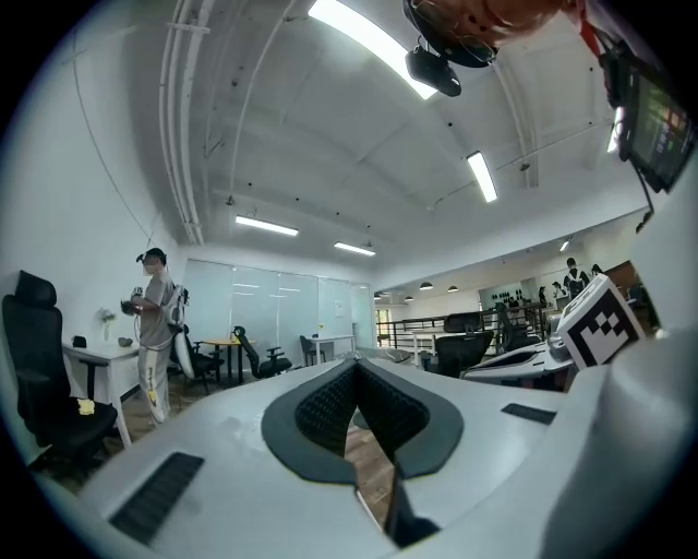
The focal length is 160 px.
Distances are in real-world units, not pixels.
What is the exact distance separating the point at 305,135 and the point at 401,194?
223.8 centimetres

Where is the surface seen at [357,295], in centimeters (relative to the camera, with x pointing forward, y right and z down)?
(525.3, 10.8, 51.8)

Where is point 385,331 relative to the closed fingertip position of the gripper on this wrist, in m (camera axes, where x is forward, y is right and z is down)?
(5.621, 1.129, 1.823)

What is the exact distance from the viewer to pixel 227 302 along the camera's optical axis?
2.96 meters

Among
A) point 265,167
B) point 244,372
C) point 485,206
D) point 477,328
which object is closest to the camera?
point 477,328

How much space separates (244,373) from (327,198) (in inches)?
159.36

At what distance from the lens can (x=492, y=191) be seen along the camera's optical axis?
1.94 metres

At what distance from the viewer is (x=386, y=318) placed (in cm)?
632.9

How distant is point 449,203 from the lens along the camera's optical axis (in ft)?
11.53

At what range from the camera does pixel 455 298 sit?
554.6 centimetres

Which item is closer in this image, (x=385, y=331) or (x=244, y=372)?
(x=244, y=372)

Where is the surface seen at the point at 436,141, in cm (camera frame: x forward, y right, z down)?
(202.2, 132.3, -220.3)

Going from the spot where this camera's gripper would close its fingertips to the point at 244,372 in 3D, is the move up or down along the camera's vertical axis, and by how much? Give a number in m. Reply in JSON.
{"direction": "down", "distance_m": 1.834}

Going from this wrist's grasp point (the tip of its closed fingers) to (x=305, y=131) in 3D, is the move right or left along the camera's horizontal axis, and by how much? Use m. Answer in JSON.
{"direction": "left", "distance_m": 0.719}

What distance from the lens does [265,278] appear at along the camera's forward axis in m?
3.60

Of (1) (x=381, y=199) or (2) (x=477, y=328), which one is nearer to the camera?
(2) (x=477, y=328)

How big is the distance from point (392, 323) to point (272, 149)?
17.345 feet

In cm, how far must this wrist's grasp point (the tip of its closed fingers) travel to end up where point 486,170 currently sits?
272.5

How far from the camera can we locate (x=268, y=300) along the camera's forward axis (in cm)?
353.1

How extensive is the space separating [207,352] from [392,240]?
218.34 inches

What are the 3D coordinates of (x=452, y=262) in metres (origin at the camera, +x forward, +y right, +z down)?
(3.744, 2.433, -0.412)

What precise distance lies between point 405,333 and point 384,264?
234.8 centimetres

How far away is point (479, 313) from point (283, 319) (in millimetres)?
3716

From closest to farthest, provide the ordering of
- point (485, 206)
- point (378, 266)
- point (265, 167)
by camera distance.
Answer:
point (265, 167)
point (485, 206)
point (378, 266)

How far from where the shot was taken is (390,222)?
4355 mm

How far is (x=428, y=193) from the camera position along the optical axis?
3.28 meters

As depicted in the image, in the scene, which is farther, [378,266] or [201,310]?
[378,266]
